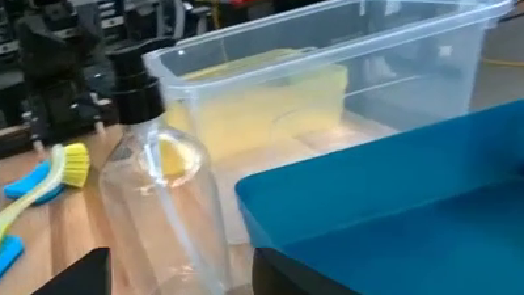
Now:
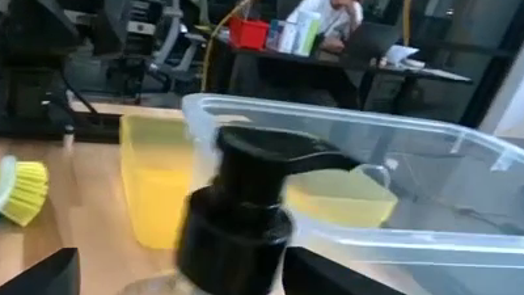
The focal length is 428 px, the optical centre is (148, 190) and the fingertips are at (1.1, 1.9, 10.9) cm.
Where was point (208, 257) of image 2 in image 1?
[127, 106]
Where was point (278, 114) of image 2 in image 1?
[225, 37]
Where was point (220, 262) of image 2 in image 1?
[132, 107]
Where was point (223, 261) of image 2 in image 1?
[133, 105]
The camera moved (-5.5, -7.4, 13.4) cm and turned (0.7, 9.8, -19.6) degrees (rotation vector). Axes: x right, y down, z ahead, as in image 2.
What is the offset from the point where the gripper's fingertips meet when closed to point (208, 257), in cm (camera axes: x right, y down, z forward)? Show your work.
Same point in image 1: (127, 106)
Lens distortion: small
With the camera's turn undone = (127, 106) rotated by (-0.7, -9.8, 19.6) degrees = (83, 95)
Shift in y = 95 - 257 = -162 px
Pixels from centre = 95 - 190 = -95 px
Depth = (focal length * move down - pixels from centre * move ahead) / shift = (428 * (-7.4) - (-95) * 13.4) / (-162) = (-3167.2 - (-1273)) / (-162) = -1894.2 / (-162) = 11.7 cm
Right of the camera = (x - centre x) * depth / focal length = (208 - 148) * 11.7 / 428 = 1.6 cm
Down from the camera = (y - centre y) * depth / focal length = (257 - 190) * 11.7 / 428 = 1.8 cm
Offset = (right, down, depth) - fingertips = (1.6, 1.8, 11.7) - (1.1, 1.9, 10.9) = (0.5, -0.1, 0.8) cm
Between the fingers? maybe
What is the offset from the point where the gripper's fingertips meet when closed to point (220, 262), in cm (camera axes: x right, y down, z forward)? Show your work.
Same point in image 1: (132, 107)
Lens distortion: small
With the camera's turn undone = (132, 107) rotated by (-0.7, -9.8, 19.6) degrees = (88, 98)
Shift in y = 98 - 262 = -164 px
Pixels from centre = 98 - 190 = -92 px
Depth = (focal length * move down - pixels from centre * move ahead) / shift = (428 * (-7.4) - (-92) * 13.4) / (-164) = (-3167.2 - (-1232.8)) / (-164) = -1934.4 / (-164) = 11.8 cm
Right of the camera = (x - centre x) * depth / focal length = (220 - 148) * 11.8 / 428 = 2.0 cm
Down from the camera = (y - centre y) * depth / focal length = (262 - 190) * 11.8 / 428 = 2.0 cm
Offset = (right, down, depth) - fingertips = (2.0, 2.0, 11.8) - (1.1, 1.9, 10.9) = (0.9, 0.1, 0.9) cm
Between the fingers? maybe
